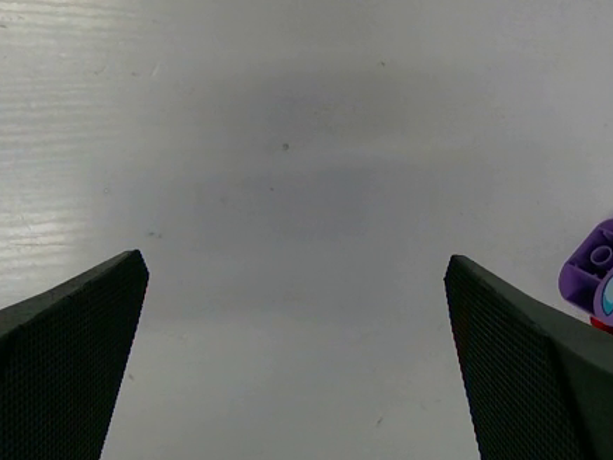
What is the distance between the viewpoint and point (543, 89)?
0.299 metres

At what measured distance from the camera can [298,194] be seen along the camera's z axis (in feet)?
0.920

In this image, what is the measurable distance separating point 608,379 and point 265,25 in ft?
0.729

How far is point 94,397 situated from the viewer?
12.0 centimetres

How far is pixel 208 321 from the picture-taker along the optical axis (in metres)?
0.289

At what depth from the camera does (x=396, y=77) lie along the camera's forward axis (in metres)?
0.275

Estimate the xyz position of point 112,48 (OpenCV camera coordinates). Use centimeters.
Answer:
(-8.5, -8.0, 23.8)

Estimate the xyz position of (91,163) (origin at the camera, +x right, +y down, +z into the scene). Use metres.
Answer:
(-0.098, -0.031, 0.250)

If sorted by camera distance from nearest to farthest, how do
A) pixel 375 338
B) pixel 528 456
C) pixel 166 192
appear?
pixel 528 456, pixel 166 192, pixel 375 338

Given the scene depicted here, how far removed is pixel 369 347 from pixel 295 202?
0.099 m

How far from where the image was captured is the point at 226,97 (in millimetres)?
257

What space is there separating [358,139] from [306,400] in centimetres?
15.1

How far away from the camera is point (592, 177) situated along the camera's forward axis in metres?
0.325

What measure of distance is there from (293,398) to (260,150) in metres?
0.144

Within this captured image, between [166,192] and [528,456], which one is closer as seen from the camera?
[528,456]

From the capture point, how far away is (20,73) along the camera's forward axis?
0.232 meters

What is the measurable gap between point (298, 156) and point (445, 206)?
3.56 inches

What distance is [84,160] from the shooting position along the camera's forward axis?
0.249 meters

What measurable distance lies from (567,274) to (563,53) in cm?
13.2

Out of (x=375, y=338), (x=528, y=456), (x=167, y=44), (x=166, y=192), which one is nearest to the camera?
(x=528, y=456)

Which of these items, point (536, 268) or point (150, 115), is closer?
point (150, 115)

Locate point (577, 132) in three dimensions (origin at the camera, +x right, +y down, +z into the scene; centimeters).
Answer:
(15.8, -5.7, 31.3)

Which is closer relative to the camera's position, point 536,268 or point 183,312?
point 183,312
